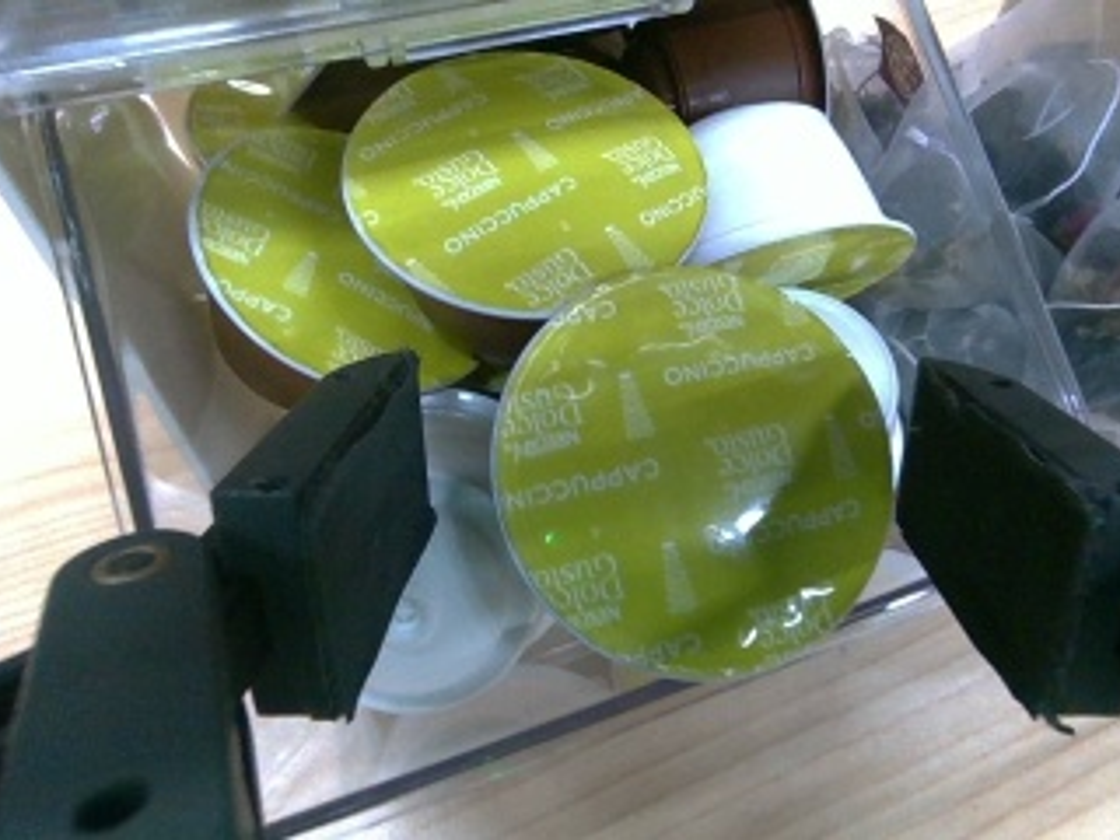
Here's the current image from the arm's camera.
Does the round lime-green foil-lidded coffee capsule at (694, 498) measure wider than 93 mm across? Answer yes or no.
No.
